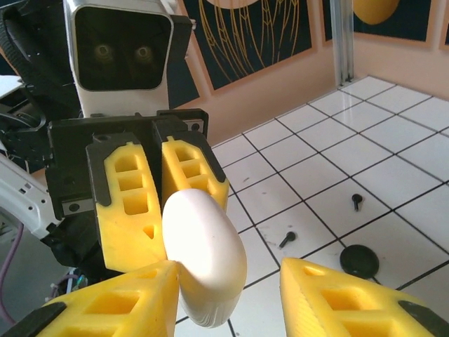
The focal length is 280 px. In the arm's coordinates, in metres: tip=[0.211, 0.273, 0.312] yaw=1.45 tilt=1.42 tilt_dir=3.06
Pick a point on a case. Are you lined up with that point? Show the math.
Case: at (203, 256)
Going straight down, the gripper lands at: (230, 273)
Error right in the image ≈ -0.006 m
Error up in the image ≈ 0.000 m
Image right, in the arm's axes = (cos(yaw), sin(yaw)) = (cos(1.45), sin(1.45)) = (0.121, 0.993)
Image up, in the arm's axes = (-sin(yaw), cos(yaw)) = (-0.993, 0.121)
Move = error right × image right + error up × image up = -0.006 × (0.121, 0.993) + 0.000 × (-0.993, 0.121) = (-0.001, -0.006) m
New position = tip + move = (0.211, 0.273) + (-0.001, -0.006) = (0.210, 0.267) m
Length of the move = √((-0.001)² + (-0.006)²) = 0.006 m
Lined up (within 0.02 m)? 0.006 < 0.02, so yes
